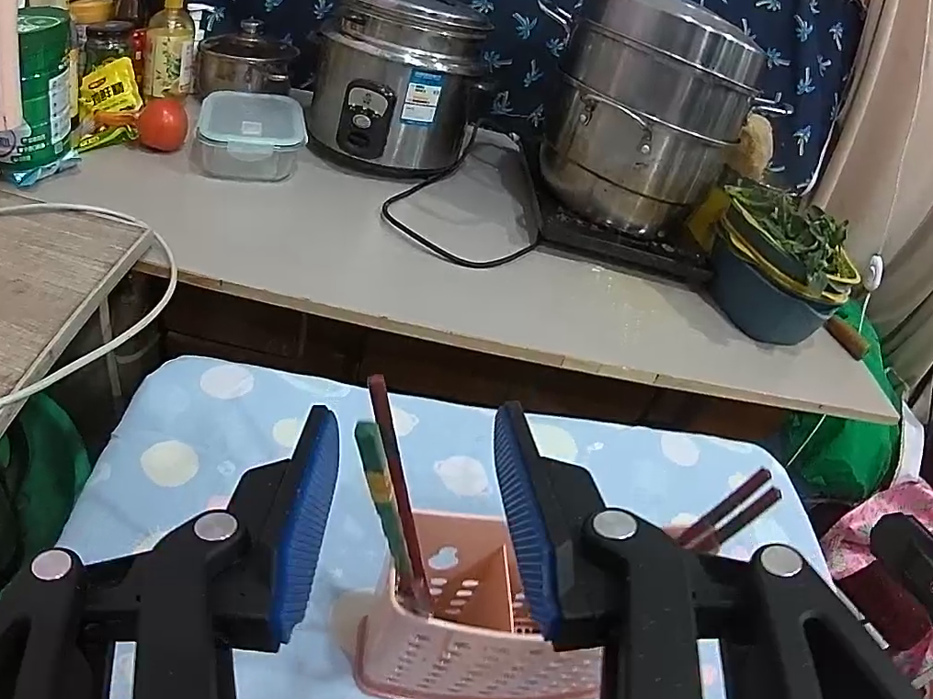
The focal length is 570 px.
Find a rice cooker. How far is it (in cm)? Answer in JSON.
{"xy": [400, 84], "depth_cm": 72.5}
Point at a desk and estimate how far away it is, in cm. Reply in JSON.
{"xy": [322, 236], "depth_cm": 64.9}
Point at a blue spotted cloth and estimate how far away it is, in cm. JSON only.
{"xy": [193, 456], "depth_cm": 40.8}
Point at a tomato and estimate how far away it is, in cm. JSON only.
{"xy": [161, 126], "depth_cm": 71.0}
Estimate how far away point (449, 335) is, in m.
0.558
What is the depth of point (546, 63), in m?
0.994
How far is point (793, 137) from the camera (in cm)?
88.2
